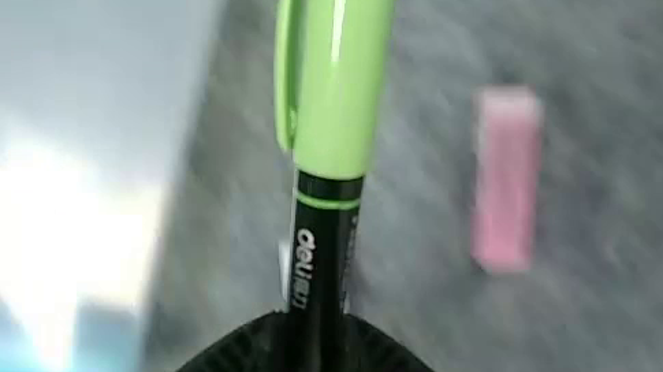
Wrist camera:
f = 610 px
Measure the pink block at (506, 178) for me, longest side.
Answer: around 65 mm
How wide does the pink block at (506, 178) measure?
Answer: around 22 mm
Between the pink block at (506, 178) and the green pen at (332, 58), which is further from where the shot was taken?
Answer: the pink block
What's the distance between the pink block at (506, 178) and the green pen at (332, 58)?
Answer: around 127 mm
